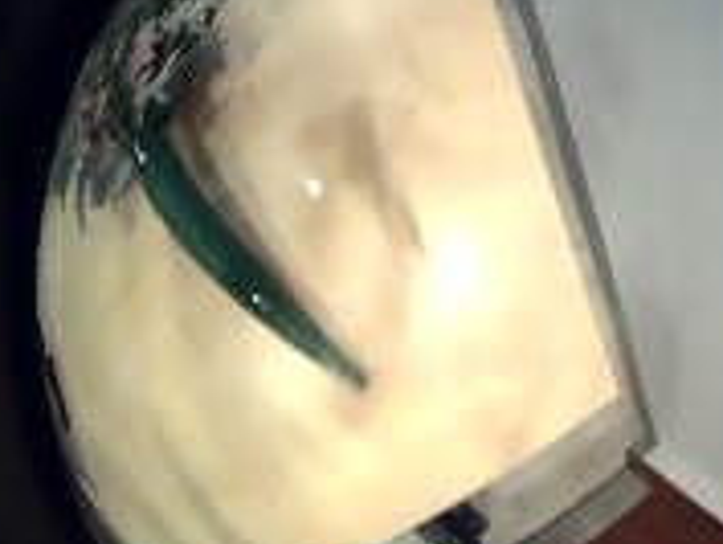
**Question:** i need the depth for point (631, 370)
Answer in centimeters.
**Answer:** 86

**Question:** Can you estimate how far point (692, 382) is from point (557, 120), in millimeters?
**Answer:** 1006

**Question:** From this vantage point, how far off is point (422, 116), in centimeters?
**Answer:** 24

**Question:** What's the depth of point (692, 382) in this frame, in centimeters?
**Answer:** 52

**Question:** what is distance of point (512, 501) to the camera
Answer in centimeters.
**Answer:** 104

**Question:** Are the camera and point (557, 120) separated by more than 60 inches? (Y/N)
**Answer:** N

